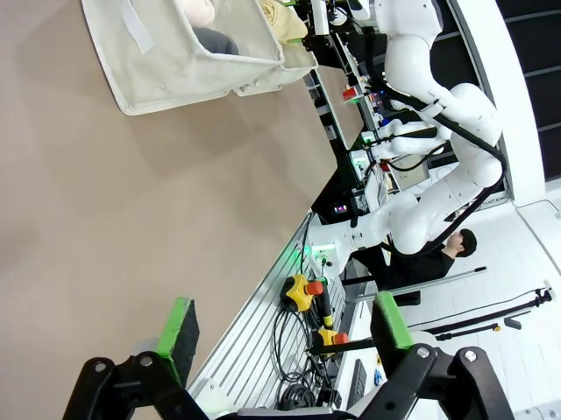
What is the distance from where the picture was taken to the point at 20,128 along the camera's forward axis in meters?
0.222

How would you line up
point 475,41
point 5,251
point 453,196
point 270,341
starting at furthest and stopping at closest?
point 475,41
point 453,196
point 270,341
point 5,251

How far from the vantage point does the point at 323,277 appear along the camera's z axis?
40.25 inches

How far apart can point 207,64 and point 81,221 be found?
21.4 cm

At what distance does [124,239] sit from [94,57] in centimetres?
23.1

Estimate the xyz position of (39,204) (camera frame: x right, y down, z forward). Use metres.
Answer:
(-0.218, -0.010, 0.232)

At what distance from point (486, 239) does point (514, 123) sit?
5.536ft

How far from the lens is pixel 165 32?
28.7 centimetres

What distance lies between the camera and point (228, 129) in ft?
1.825

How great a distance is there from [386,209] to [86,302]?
93.7cm

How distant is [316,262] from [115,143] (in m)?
0.816

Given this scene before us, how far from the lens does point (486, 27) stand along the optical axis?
3116 mm

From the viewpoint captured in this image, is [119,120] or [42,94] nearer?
[42,94]

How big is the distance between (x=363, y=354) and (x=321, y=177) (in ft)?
2.552

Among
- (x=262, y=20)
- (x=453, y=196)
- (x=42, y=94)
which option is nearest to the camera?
(x=42, y=94)

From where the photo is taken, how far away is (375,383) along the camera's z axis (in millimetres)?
1260

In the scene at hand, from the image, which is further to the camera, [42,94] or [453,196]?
[453,196]

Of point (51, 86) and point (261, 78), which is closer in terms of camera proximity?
point (51, 86)

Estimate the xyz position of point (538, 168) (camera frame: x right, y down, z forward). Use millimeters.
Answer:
(3768, -682, 3482)

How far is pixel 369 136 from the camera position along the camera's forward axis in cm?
258.0

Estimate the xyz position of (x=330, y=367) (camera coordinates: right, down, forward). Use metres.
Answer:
(0.175, 0.518, 0.994)

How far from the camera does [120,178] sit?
32.8cm

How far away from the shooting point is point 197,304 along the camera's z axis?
1.264 ft
